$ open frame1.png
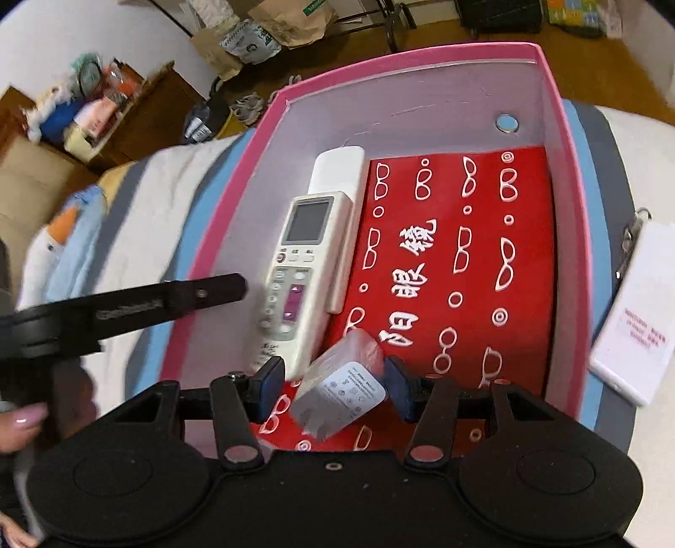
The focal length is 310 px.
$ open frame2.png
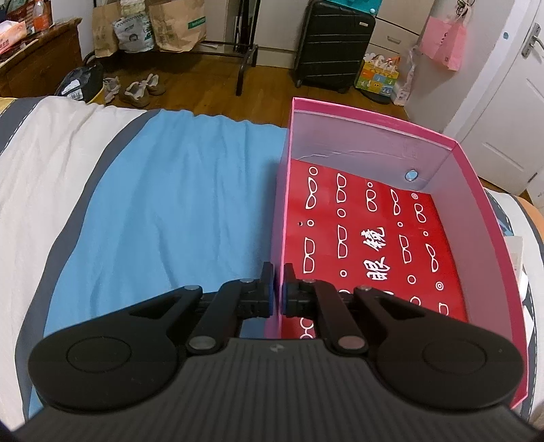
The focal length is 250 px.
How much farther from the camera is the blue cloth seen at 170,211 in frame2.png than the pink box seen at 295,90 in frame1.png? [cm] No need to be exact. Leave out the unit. 4
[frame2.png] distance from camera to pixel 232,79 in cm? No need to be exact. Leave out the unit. 125
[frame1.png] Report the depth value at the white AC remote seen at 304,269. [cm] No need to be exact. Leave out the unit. 22
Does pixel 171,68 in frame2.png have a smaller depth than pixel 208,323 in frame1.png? no
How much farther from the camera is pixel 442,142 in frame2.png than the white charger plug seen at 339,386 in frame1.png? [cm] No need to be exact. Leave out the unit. 12
